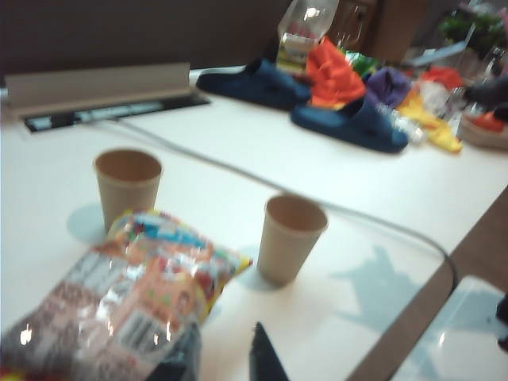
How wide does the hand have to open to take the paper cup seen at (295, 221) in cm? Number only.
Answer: 6.0
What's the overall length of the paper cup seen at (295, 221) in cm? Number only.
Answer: 10.5
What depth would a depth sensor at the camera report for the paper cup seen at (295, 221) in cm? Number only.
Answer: 45.4
